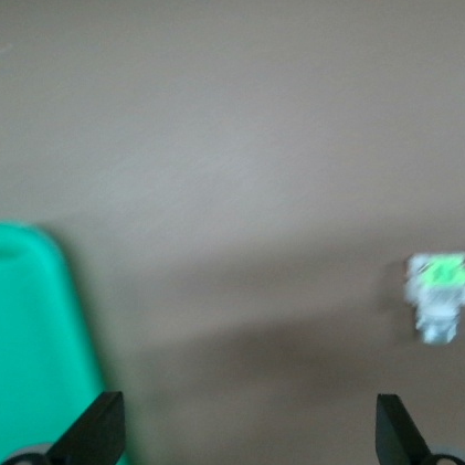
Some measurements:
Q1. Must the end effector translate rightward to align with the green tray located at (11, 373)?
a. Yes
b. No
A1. b. No

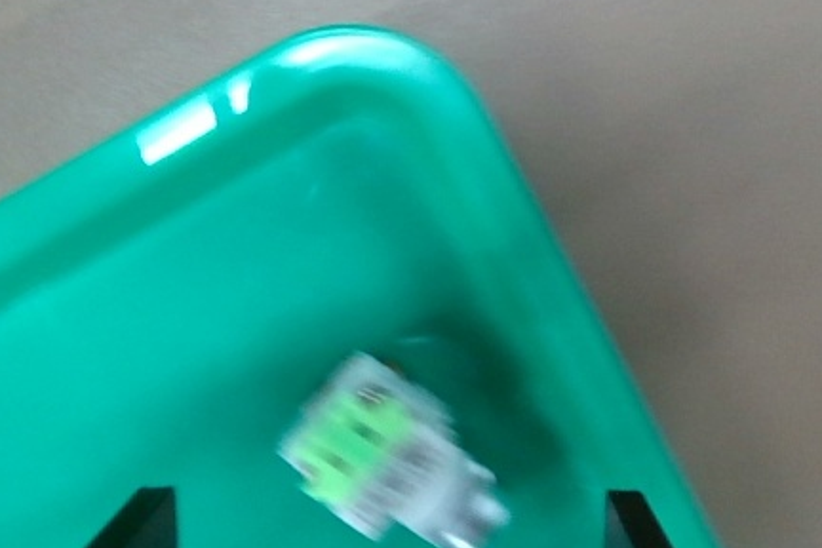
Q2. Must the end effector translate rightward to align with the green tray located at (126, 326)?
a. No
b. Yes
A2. a. No

